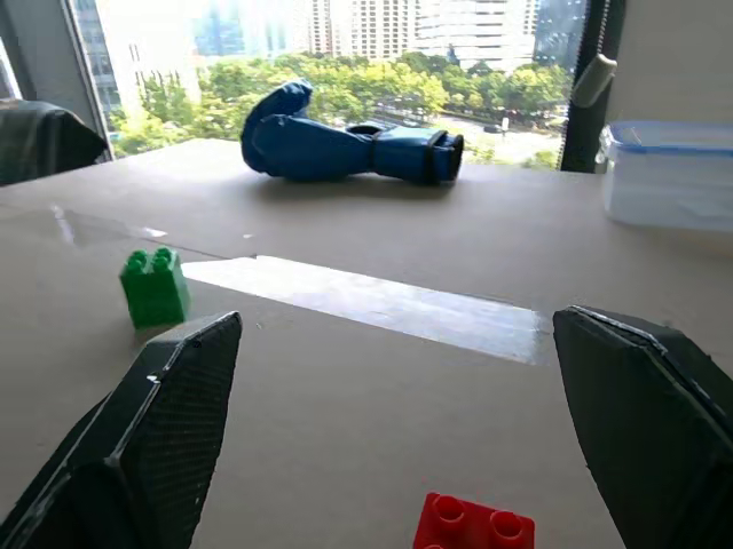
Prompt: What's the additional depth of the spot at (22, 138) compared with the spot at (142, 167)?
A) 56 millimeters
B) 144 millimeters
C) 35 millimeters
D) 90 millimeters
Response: B

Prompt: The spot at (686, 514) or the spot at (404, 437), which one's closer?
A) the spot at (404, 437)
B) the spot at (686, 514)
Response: B

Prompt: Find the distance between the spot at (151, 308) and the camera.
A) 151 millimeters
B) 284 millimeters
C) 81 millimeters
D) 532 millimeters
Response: B

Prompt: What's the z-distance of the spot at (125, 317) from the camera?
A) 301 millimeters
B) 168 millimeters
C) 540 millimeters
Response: A

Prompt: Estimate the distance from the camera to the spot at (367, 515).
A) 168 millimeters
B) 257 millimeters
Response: A

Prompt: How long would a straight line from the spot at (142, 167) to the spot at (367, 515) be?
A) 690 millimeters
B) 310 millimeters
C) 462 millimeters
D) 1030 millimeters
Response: A

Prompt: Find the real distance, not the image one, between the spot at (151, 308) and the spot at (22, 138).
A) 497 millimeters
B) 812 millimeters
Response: B

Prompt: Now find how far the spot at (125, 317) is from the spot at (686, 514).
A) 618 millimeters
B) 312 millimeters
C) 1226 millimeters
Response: B

